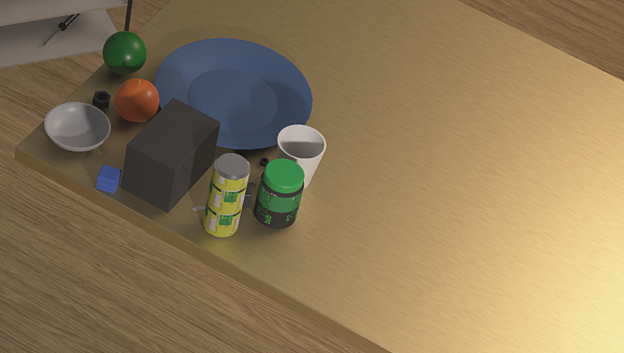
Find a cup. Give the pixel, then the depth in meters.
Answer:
(302, 148), 2.660 meters

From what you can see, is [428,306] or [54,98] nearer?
[428,306]

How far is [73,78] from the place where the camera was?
3967mm

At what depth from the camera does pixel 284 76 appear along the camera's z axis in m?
2.81

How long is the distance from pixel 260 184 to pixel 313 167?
0.11 metres

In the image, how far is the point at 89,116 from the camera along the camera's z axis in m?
2.67

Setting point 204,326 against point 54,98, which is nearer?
point 204,326

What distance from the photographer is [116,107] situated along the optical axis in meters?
2.67

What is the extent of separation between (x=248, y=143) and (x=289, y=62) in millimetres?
200

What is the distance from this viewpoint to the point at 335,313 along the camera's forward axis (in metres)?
2.50

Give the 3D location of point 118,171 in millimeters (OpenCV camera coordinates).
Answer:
(-290, -7, 2574)

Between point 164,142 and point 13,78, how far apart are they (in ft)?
4.85

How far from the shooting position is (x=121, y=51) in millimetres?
2708

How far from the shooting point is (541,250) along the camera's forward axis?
265.5cm

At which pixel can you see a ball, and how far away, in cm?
(124, 53), 270.9 cm

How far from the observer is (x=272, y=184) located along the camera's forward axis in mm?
2522

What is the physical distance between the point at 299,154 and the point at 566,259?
1.452 ft

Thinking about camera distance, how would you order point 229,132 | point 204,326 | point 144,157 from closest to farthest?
point 144,157 → point 229,132 → point 204,326

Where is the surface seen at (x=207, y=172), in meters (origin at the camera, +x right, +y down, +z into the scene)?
(-0.161, -0.006, 2.644)
